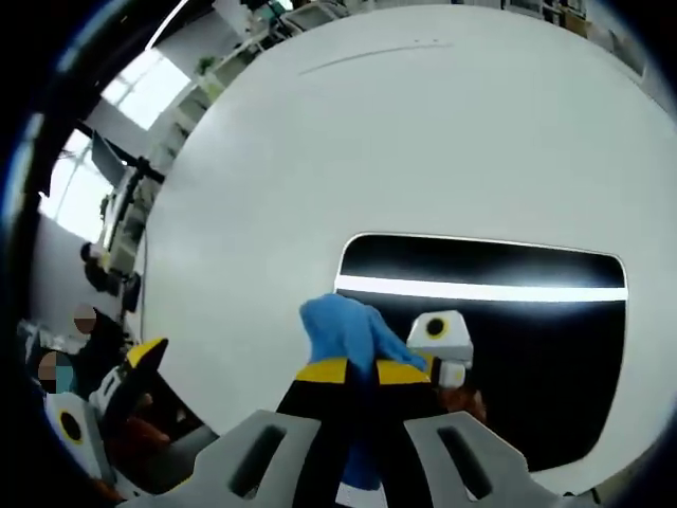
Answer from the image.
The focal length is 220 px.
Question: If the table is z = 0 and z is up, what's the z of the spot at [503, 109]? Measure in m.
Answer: 0.000 metres

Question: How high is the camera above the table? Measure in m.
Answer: 0.144 metres

